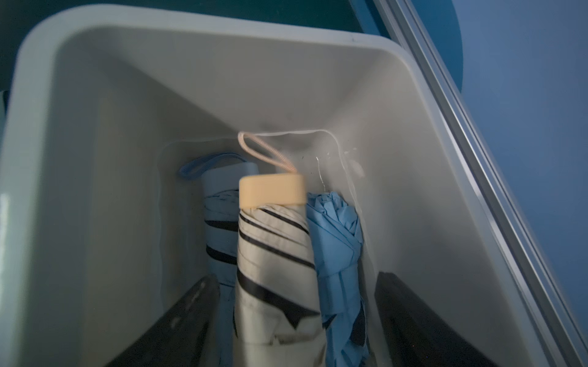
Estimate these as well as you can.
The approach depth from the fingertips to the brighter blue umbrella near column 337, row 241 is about 3in.
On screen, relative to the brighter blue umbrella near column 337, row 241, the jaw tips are lower.
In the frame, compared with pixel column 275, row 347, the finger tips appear higher.
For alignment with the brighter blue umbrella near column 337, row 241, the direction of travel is right.
